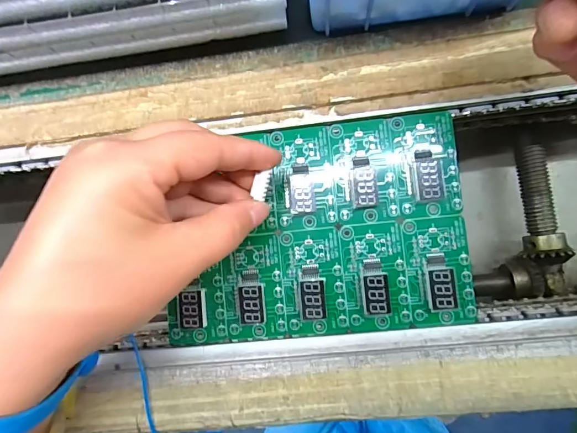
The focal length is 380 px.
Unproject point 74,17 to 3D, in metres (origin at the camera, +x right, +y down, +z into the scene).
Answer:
(-0.108, -0.100, 0.192)

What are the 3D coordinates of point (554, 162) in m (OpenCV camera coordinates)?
(0.227, -0.046, 0.325)

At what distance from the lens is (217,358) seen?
22.3cm

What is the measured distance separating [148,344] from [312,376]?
0.345 ft

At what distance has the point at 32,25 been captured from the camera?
7.63 inches

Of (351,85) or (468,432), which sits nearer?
(351,85)

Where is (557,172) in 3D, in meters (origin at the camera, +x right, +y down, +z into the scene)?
(0.229, -0.038, 0.323)

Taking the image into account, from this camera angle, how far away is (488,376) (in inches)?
8.09

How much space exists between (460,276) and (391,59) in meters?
0.133

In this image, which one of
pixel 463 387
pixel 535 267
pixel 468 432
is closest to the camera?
pixel 463 387

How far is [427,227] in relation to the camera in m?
0.224

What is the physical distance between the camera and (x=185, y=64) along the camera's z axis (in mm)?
232

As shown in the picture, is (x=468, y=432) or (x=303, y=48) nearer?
(x=303, y=48)

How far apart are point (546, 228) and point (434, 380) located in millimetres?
158

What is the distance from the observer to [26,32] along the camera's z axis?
0.646 ft

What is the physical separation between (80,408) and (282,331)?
5.05 inches

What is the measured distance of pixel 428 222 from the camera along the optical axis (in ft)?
0.737

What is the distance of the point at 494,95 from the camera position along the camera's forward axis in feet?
0.724

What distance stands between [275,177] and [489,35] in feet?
0.482

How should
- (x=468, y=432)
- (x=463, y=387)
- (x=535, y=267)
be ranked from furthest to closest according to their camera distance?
1. (x=468, y=432)
2. (x=535, y=267)
3. (x=463, y=387)

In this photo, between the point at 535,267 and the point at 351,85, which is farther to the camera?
the point at 535,267

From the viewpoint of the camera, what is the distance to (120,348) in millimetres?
242

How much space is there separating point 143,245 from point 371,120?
0.155 metres
